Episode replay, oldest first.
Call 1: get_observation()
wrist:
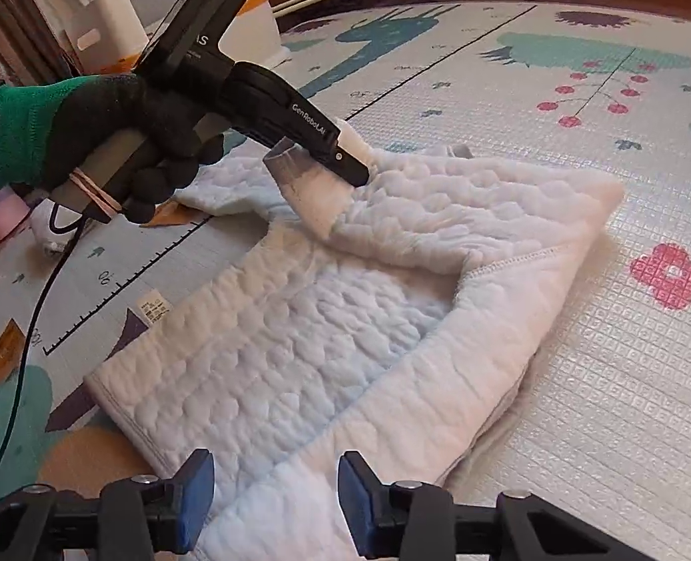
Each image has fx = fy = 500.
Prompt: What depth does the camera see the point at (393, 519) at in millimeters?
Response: 89 mm

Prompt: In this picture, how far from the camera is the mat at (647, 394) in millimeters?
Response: 217 mm

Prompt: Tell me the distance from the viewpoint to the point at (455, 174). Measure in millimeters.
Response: 348 mm

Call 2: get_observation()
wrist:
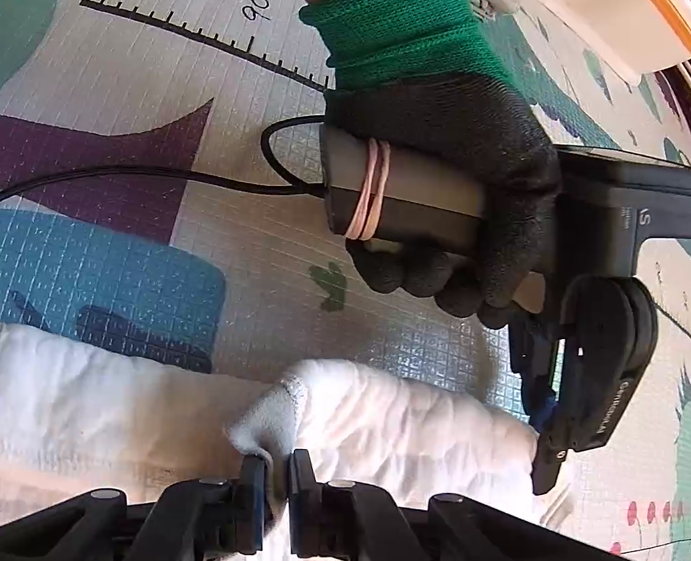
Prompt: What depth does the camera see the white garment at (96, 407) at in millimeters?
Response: 137 mm

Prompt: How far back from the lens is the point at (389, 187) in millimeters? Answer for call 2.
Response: 195 mm

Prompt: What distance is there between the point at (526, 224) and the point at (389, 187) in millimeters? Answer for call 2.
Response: 57 mm

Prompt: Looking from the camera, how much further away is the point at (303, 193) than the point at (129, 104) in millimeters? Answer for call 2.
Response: 38 mm

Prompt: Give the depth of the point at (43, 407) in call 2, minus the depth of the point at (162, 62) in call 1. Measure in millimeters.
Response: -133 mm

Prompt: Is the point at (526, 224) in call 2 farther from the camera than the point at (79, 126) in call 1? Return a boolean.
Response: false

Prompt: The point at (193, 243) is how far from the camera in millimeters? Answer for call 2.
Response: 217 mm

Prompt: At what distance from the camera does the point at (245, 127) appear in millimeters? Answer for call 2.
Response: 250 mm

